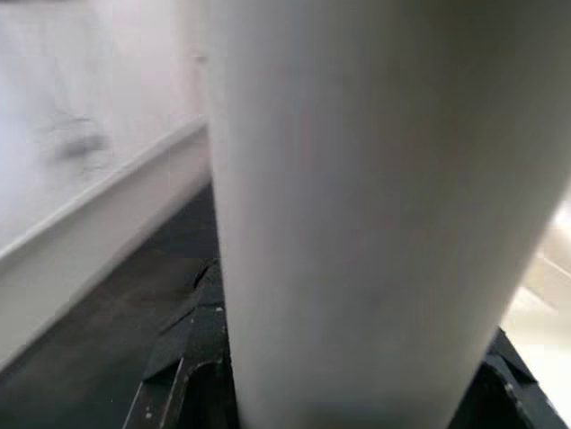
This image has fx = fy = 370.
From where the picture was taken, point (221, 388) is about 6.2 centimetres away.
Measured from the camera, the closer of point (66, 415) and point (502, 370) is point (502, 370).
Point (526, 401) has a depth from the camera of 6.1 centimetres.
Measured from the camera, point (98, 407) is 23.4 centimetres away.
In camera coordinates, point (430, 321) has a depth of 5.0 centimetres.
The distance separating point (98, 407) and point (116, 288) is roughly 10.7 centimetres.
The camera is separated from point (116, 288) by 31.8 centimetres.
